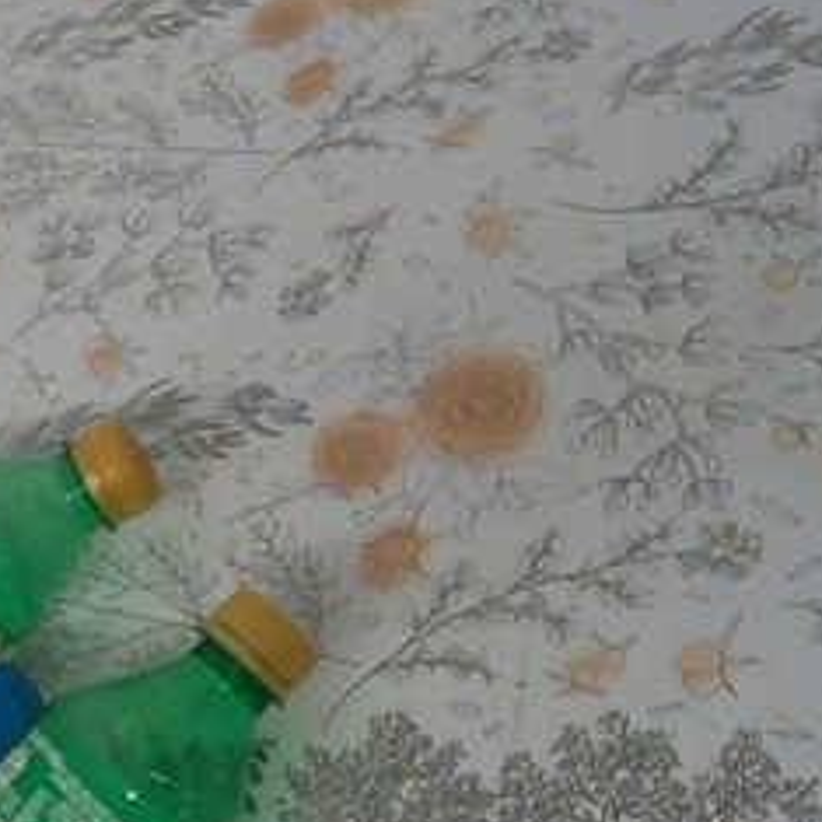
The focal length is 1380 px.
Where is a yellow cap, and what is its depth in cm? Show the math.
Position in the image: (246, 627)
Edge pixels: (221, 603), (305, 677)
Apparent span = sqrt((305 - 221)**2 + (677 - 603)**2) = 112 px
Physical span ~ 3.0 cm
Depth = focal length * physical span / apparent span = 1380 * 3.0 / 112 = 37.0 cm
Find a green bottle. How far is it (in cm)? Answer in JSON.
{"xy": [106, 820], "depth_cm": 33.7}
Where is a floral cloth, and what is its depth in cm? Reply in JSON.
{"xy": [704, 243], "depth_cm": 42.5}
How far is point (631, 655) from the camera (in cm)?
36.9
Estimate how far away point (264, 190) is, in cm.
50.1
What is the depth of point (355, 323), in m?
0.457
